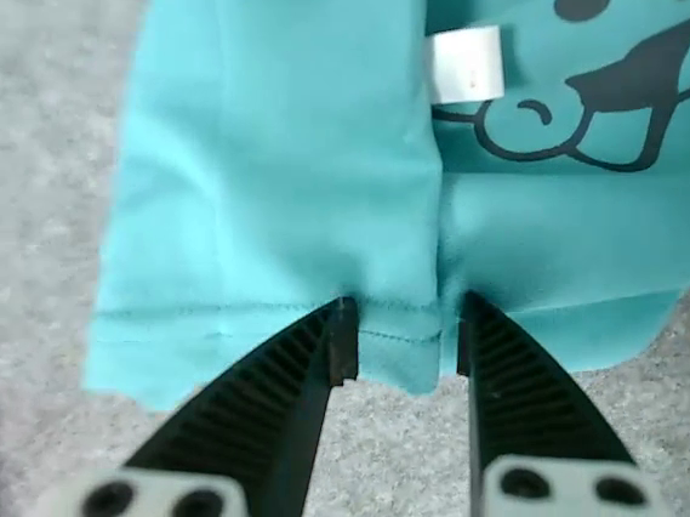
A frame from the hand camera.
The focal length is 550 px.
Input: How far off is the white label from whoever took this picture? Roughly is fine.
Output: About 12 centimeters
